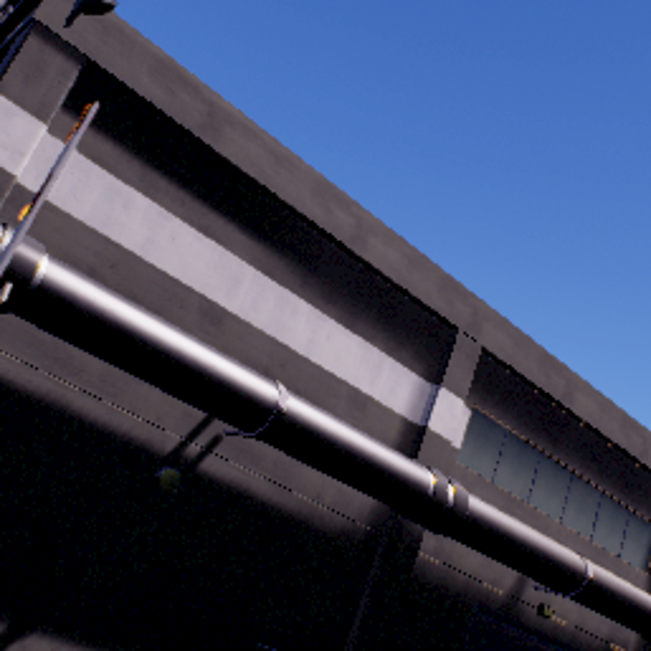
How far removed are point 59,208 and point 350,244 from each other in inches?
239

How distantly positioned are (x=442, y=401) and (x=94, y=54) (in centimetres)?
1037

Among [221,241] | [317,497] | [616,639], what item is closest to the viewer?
[221,241]

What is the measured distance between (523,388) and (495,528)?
4369 millimetres

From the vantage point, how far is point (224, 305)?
610 inches

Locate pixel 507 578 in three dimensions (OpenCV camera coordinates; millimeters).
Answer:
(4538, 6212, 20088)

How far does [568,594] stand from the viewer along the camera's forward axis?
64.5 ft

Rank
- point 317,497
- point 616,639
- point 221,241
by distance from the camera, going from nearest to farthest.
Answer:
point 221,241 → point 317,497 → point 616,639

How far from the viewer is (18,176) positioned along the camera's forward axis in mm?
13062

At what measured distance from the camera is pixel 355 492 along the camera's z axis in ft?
56.7

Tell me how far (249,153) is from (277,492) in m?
6.65

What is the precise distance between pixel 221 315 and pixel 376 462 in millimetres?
4092

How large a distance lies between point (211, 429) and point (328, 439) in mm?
2187

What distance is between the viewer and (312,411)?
14933 millimetres

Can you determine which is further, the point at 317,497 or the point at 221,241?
the point at 317,497

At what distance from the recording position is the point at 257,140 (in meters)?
15.7

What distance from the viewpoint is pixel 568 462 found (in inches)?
857

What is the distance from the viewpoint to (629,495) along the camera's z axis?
923 inches

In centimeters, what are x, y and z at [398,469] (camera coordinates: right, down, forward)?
(148, 282, 1607)

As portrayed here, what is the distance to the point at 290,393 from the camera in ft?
48.7

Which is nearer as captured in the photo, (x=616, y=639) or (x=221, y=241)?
(x=221, y=241)

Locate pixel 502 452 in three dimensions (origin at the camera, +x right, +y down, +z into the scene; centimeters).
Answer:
(449, 315, 2036)
